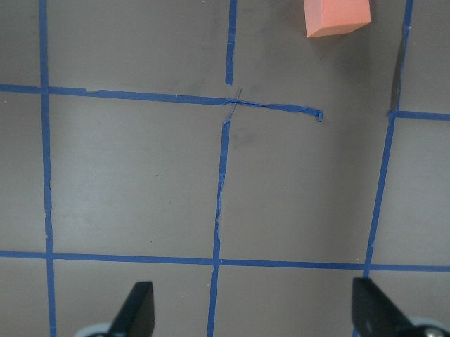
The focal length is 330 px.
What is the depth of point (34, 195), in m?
0.464
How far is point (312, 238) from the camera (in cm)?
50.1
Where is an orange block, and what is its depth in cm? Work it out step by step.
Position in the image: (328, 17)
Opposite edges: (305, 18), (370, 18)
Apparent span = 370 − 305 = 65 px
True span ≈ 8.1 cm
Distance from the camera = focal length × true span ÷ apparent span = 330 × 8.1 ÷ 65 = 41.1 cm
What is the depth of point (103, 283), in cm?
49.8
